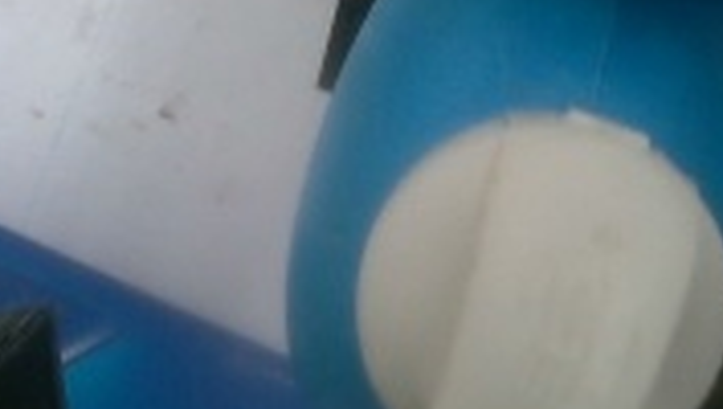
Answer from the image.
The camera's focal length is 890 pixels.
| 3D distance between point column 108, row 370 and point column 100, row 333 | 2.9 centimetres |
| lens-to-point column 198, row 374 distance | 34.3 centimetres |
| depth order point column 100, row 333 vs point column 95, row 259 - farther | point column 95, row 259 |
| distance camera to point column 320, row 38 | 38.3 centimetres |
| lens-to-point column 34, row 153 distance | 39.9 centimetres |
| viewer distance to point column 157, row 345 | 35.4 centimetres |
| depth to point column 108, row 370 | 31.5 centimetres |
